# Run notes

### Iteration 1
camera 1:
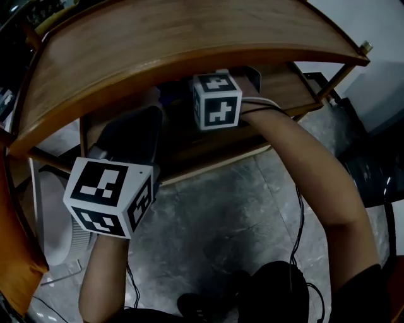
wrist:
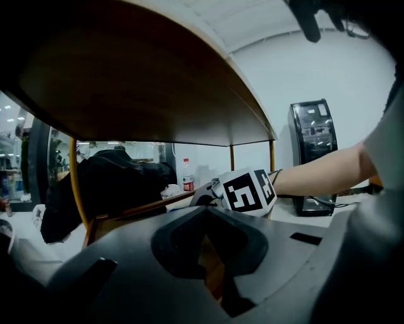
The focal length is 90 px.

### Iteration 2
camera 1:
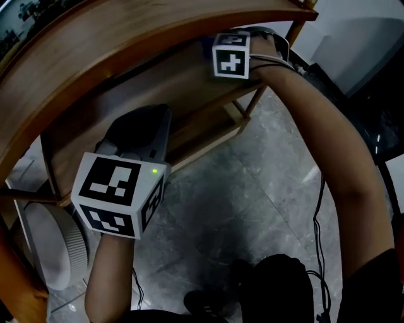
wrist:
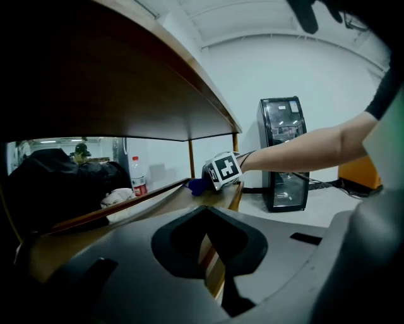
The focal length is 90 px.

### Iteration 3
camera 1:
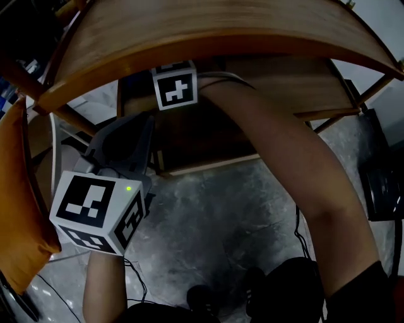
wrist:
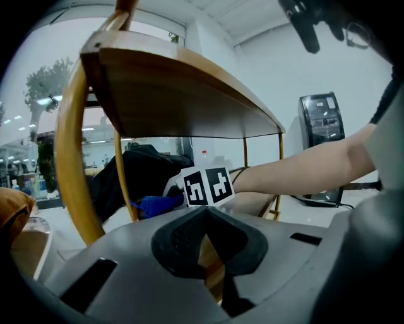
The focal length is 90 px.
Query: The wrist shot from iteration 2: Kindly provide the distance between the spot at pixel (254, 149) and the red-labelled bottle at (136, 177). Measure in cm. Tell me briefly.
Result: It's about 124.5 centimetres.
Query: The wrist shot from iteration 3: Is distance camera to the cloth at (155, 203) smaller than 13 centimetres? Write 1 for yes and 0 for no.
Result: 0
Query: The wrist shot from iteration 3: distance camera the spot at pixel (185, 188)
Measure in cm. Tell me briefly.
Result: Close to 16.2 centimetres.
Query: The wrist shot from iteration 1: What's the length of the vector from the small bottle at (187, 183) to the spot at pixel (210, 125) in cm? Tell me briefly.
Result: About 42.0 centimetres, straight-line.
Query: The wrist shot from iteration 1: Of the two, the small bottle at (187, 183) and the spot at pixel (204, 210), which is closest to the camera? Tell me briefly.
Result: The spot at pixel (204, 210) is the nearer one.
